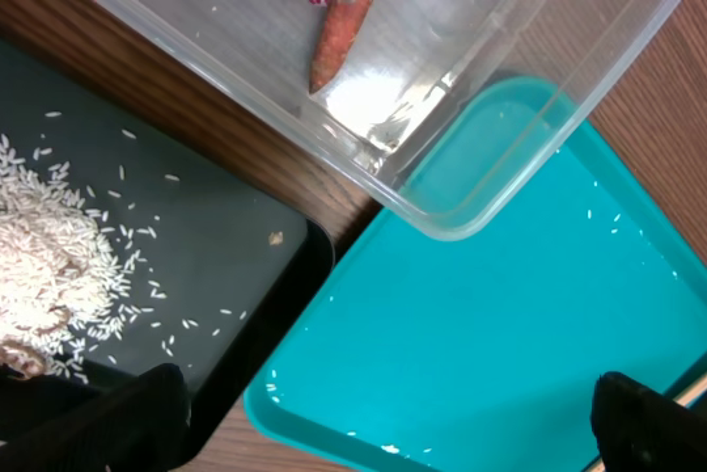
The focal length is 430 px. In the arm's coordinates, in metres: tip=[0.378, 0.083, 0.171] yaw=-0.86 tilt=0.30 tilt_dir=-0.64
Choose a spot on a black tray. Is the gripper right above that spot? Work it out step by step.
Black tray: at (223, 269)
Going straight down, the gripper lands at: (304, 183)
Offset right in the image ≈ -0.051 m
Offset up in the image ≈ -0.048 m
Image right, in the arm's axes = (cos(yaw), sin(yaw)) = (cos(-0.86), sin(-0.86)) = (0.652, -0.758)
Image up, in the arm's axes = (-sin(yaw), cos(yaw)) = (0.758, 0.652)
Move = offset right × image right + offset up × image up = -0.051 × (0.652, -0.758) + (-0.048) × (0.758, 0.652) = (-0.070, 0.007) m
Target = tip + move = (0.378, 0.083) + (-0.070, 0.007) = (0.308, 0.090) m
Length of the move = √((-0.070)² + 0.007²) = 0.070 m
Lined up (within 0.02 m)? 0.070 ≥ 0.02, so no
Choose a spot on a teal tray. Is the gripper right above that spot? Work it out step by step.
Teal tray: at (452, 342)
Going straight down, the gripper lands at: (304, 183)
Offset right in the image ≈ 0.106 m
Offset up in the image ≈ -0.133 m
Image right, in the arm's axes = (cos(yaw), sin(yaw)) = (cos(-0.86), sin(-0.86)) = (0.652, -0.758)
Image up, in the arm's axes = (-sin(yaw), cos(yaw)) = (0.758, 0.652)
Move = offset right × image right + offset up × image up = 0.106 × (0.652, -0.758) + (-0.133) × (0.758, 0.652) = (-0.032, -0.167) m
Target = tip + move = (0.378, 0.083) + (-0.032, -0.167) = (0.346, -0.084) m
Length of the move = √((-0.032)² + (-0.167)²) = 0.170 m
Lined up (within 0.02 m)? 0.170 ≥ 0.02, so no
